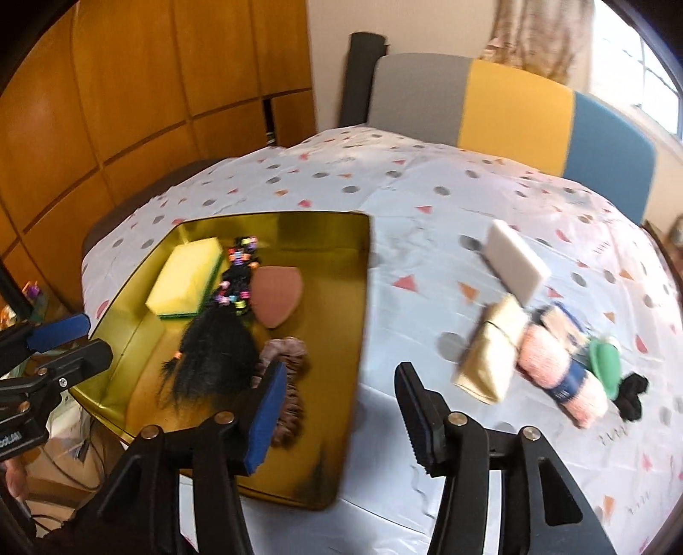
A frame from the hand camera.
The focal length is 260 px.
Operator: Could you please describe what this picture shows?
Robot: Robotic grippers are positioned over a surface covered with a patterned white cloth, on which a golden tray of assorted items and several loose objects are placed.
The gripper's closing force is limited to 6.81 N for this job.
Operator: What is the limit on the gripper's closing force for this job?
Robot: The closing force is limited to 6.81 N.
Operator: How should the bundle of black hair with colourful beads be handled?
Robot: It should be grasped gently around its thicker part and lifted slowly so that the strands do not snag.
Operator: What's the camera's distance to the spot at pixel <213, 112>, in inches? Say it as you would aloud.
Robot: Thirty-one inches.
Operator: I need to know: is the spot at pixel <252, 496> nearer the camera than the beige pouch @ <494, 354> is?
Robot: Yes.
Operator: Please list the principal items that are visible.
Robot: Golden tray, sponge, beaded black hair, scrunchie, white block, beige bundle, pink fuzzy roll, green item, black fabric, patterned cloth, grippers
